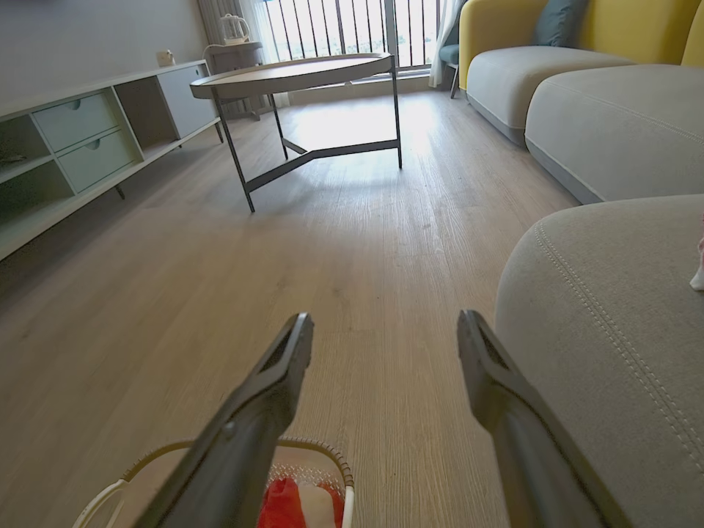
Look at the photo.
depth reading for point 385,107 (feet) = 8.9
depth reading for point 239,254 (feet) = 4.0
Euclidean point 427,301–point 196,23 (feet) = 10.3
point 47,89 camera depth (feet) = 5.4
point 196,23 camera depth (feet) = 9.4
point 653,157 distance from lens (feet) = 2.3
